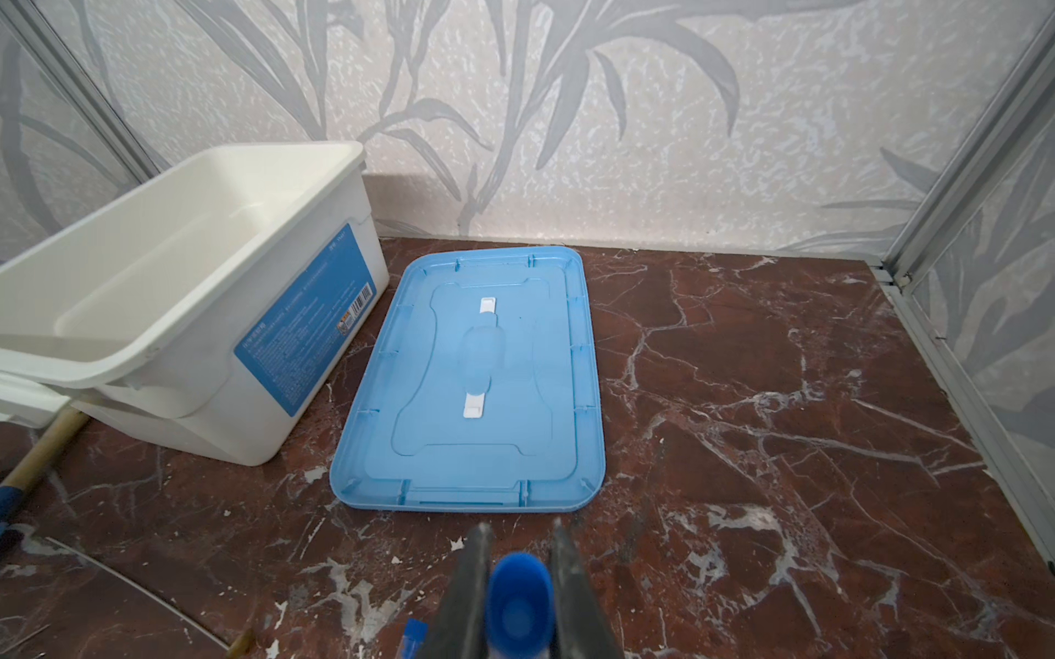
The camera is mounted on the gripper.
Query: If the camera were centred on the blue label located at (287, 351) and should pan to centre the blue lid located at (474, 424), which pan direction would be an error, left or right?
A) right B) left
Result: B) left
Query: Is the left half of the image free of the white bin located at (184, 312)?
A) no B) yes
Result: A) no
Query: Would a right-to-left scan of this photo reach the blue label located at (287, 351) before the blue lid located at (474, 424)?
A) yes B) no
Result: B) no
